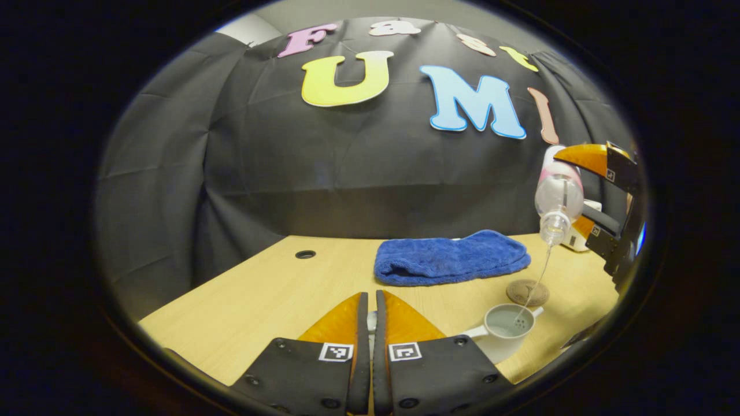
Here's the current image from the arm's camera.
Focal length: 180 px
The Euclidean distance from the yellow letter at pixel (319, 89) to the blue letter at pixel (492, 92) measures 63.7 cm.
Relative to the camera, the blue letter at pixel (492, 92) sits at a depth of 43.5 cm.
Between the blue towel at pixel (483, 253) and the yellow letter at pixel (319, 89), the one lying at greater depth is the yellow letter.
